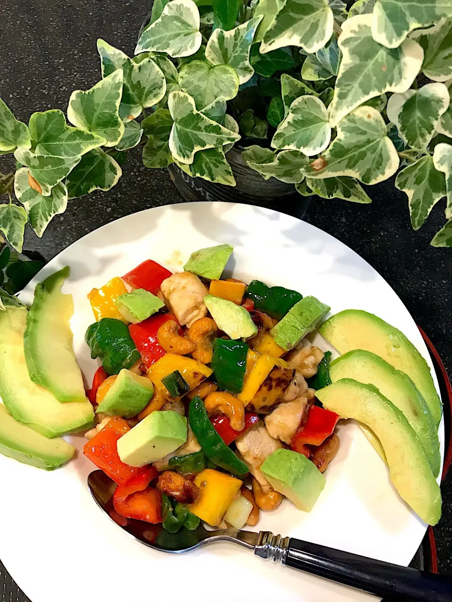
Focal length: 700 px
1. If I'm looking through this camera, how far away is the green bell pepper piece at (x=213, y=439)? In millimetres, please. Reply in plain English.
Roughly 336mm from the viewpoint.
2. In this image, is the diced avocado cube at (x=153, y=438) narrower than 9.2mm? Reply YES or NO.
NO
3. is the cooked chicken piece at (x=257, y=451) thinner than 9.5mm across
Reply YES or NO.
NO
